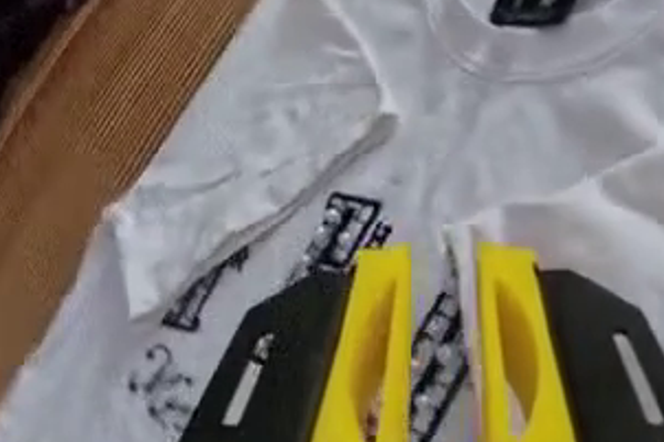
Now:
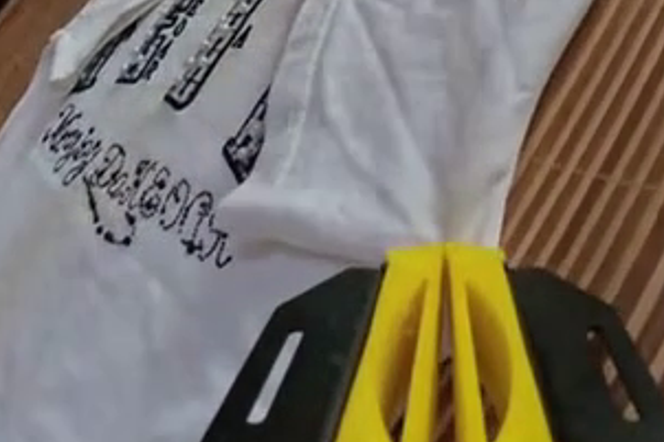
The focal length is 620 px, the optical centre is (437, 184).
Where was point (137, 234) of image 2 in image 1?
out of view
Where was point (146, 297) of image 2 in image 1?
out of view
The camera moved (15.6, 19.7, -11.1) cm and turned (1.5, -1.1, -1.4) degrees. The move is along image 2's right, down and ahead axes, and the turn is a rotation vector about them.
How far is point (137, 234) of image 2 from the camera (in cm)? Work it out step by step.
Same point in image 1: out of view, so can't triangulate
Depth by eye ≈ 35.4 cm
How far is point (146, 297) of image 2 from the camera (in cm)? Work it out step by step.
Same point in image 1: out of view, so can't triangulate
Depth by eye ≈ 32.5 cm
